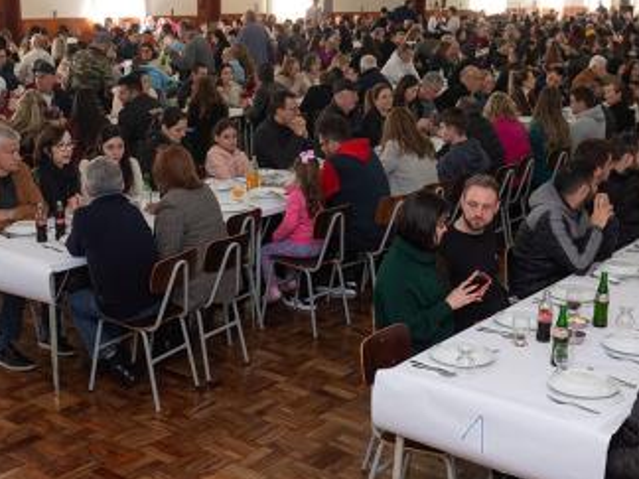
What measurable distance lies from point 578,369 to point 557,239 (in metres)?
1.19

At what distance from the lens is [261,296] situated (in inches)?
241

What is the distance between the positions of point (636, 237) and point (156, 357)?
2879mm

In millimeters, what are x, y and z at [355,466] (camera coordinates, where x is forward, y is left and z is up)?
(4303, -163, -1014)

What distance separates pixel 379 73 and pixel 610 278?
5910 millimetres

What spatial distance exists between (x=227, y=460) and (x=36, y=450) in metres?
0.88

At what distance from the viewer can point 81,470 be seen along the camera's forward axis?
4230 mm

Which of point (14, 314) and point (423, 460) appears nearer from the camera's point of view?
point (423, 460)

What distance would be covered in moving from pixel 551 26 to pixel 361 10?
8.11m

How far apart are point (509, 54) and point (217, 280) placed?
34.8 ft

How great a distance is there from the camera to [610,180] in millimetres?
5607

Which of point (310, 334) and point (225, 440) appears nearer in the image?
point (225, 440)

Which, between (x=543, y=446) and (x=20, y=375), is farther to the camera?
(x=20, y=375)

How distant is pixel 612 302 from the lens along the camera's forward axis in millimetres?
4148

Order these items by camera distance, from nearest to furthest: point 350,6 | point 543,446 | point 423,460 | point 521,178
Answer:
point 543,446 < point 423,460 < point 521,178 < point 350,6

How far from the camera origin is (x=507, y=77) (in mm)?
11432

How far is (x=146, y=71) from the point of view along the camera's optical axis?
9.91 metres

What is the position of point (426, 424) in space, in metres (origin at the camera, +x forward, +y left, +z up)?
(3.28, -0.37, -0.63)

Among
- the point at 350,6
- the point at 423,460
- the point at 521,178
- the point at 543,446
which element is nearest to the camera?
the point at 543,446

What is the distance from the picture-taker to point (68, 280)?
5.09 metres

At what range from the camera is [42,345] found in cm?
546

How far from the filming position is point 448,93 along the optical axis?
404 inches

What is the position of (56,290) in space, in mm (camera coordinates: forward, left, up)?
(4826, 1317, -257)
